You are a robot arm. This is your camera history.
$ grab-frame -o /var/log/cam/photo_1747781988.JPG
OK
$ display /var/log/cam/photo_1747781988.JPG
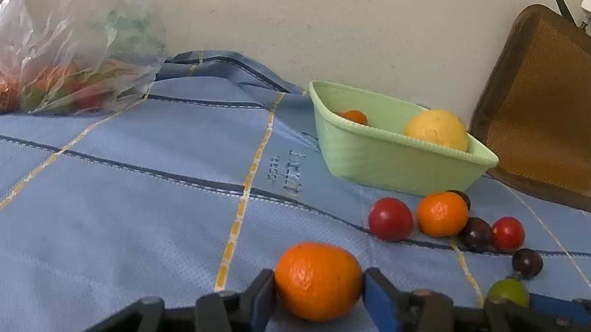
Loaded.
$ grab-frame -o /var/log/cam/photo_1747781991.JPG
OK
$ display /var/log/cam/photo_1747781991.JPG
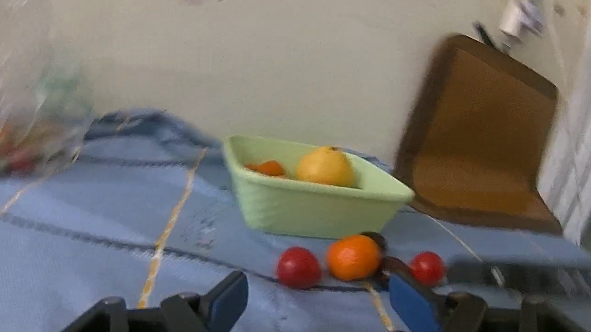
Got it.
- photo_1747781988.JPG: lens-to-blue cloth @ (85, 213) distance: 167 millimetres.
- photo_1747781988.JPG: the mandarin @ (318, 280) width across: 36 millimetres.
